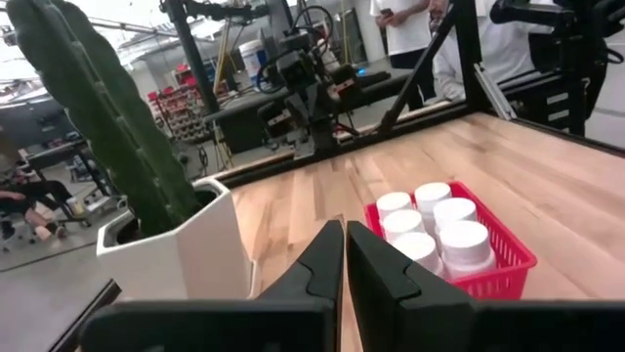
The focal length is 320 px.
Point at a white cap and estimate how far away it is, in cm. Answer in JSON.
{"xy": [433, 192], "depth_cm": 34.0}
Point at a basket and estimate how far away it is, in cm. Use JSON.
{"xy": [498, 284], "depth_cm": 25.2}
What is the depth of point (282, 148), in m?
0.818
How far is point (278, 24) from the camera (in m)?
1.050
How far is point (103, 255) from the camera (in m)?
0.291
